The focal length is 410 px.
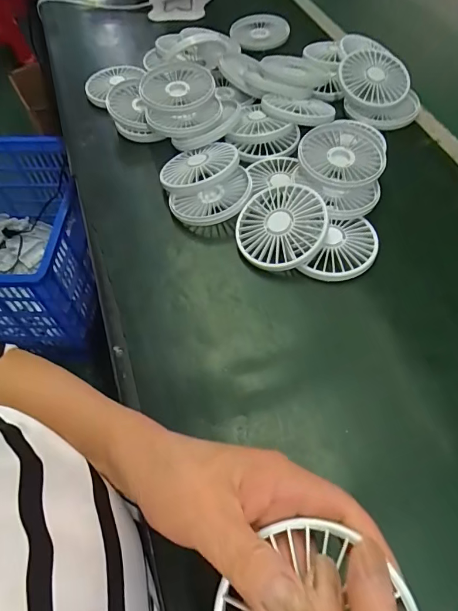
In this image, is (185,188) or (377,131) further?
(377,131)

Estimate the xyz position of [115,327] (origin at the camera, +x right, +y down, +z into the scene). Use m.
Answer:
(-0.101, 0.020, 0.368)

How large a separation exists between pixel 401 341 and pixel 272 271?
128 millimetres

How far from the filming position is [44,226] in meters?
1.209

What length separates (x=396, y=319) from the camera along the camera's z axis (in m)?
0.351

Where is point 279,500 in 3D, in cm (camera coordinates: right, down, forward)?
(2.4, 9.0, 19.1)

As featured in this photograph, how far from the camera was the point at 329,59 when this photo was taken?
0.557 metres

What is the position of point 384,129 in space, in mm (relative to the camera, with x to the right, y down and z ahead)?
(186, -211, 492)

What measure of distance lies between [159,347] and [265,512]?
0.605 feet

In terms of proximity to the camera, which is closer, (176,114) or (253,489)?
(253,489)

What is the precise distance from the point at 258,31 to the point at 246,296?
528 millimetres

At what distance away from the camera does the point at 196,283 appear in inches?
15.21

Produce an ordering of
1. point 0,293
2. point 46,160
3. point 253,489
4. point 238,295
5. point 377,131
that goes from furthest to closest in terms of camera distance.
point 46,160, point 0,293, point 377,131, point 238,295, point 253,489

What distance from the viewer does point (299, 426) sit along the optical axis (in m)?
0.306

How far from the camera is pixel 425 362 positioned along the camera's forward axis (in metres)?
0.332

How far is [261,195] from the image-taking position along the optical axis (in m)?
0.414

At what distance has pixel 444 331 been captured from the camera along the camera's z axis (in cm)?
34.5

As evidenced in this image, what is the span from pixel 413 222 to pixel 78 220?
0.789m

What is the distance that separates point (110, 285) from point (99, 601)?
0.862 ft

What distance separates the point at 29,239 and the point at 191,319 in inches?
39.42

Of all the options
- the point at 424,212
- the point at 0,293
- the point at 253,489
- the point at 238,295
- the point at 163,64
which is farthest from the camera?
the point at 0,293

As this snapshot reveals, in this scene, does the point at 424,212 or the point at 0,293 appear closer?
the point at 424,212

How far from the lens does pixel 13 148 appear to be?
0.996m
